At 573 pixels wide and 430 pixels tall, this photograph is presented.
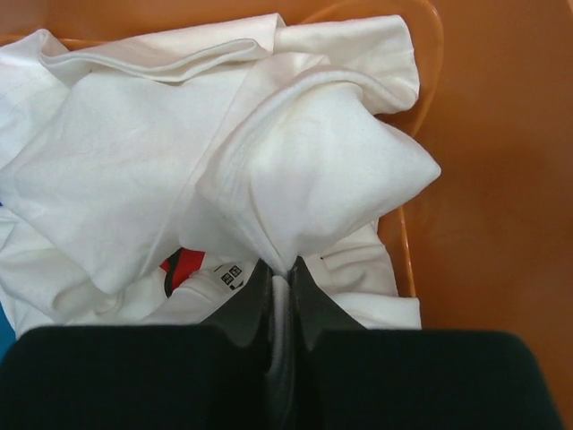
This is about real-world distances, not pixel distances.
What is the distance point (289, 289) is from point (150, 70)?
0.361ft

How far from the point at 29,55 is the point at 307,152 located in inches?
5.24

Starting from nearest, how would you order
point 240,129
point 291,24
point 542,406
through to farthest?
point 542,406
point 240,129
point 291,24

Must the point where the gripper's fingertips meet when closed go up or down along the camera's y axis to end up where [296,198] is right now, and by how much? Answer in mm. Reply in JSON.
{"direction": "up", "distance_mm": 27}

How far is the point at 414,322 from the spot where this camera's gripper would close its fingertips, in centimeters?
7.0

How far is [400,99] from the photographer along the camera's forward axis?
0.570 ft

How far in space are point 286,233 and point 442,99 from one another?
10.9 centimetres

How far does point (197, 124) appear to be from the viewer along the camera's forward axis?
151 millimetres

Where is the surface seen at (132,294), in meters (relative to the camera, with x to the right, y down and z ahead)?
(-0.077, 0.037, 0.175)

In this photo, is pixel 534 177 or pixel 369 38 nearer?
pixel 534 177

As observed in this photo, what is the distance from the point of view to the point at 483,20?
0.144 meters

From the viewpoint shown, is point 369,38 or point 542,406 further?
point 369,38

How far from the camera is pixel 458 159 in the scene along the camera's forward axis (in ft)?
0.562

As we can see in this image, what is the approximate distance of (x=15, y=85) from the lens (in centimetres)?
15.7

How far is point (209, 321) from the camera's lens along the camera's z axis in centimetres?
8.3

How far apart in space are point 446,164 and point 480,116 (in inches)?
1.16

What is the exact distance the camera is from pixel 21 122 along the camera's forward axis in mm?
160

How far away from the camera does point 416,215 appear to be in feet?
0.671

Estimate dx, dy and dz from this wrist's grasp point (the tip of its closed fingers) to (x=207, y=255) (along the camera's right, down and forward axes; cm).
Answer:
(-3.8, -0.1, 2.6)

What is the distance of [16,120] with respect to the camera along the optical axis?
16.0cm

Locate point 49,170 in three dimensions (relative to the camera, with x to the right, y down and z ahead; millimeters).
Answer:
(-101, -21, 148)

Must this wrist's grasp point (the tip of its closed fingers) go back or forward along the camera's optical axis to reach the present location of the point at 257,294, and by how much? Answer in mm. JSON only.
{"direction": "back", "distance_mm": 47}

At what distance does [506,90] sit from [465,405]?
6.01 inches

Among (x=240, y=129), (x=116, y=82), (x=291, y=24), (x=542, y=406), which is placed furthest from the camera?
(x=291, y=24)

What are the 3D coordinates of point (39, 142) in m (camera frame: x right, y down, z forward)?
(-0.110, -0.034, 0.154)

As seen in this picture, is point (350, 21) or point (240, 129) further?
point (350, 21)

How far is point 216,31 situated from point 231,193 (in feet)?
0.277
